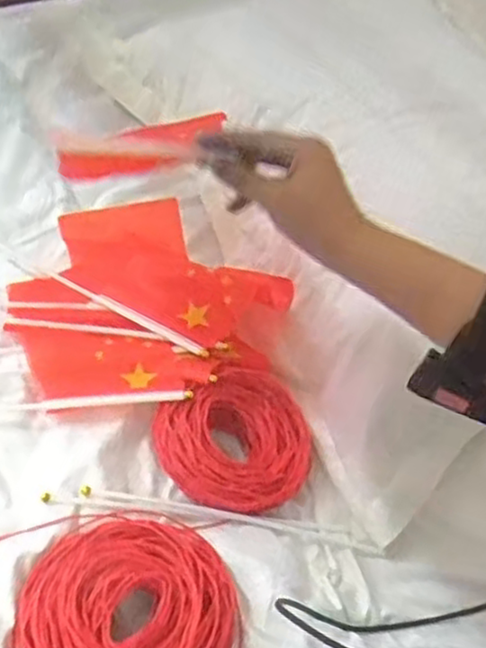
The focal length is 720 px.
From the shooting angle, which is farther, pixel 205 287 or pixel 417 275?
pixel 205 287

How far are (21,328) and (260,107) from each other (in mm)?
364

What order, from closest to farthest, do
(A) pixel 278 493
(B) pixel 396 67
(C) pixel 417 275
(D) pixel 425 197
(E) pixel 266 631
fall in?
1. (C) pixel 417 275
2. (E) pixel 266 631
3. (A) pixel 278 493
4. (D) pixel 425 197
5. (B) pixel 396 67

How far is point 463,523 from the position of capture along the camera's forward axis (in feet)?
2.237

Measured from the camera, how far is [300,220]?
505mm

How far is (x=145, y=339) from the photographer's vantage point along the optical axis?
0.695 meters

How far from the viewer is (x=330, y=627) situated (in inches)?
22.71

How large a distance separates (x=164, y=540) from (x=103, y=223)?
0.388 metres

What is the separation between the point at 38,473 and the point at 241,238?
37.1 centimetres

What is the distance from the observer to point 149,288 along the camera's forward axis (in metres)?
0.724

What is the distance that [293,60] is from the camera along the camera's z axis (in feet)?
2.705

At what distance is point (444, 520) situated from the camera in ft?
2.231

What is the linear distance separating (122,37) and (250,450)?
0.625 metres

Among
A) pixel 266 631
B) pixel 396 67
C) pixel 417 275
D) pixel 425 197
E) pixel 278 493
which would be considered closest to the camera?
pixel 417 275

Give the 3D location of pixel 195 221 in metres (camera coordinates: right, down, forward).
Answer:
(-0.056, -0.117, 0.877)

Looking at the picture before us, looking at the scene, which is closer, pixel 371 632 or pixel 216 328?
pixel 371 632

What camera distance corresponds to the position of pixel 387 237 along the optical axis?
19.64 inches

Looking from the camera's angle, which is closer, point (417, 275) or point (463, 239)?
point (417, 275)

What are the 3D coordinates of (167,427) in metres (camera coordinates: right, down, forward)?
(-0.067, 0.094, 0.634)

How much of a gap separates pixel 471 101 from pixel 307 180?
14.85 inches

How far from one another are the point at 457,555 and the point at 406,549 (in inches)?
2.05

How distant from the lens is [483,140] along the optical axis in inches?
29.13

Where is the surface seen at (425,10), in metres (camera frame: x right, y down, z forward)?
(0.224, -0.380, 0.964)
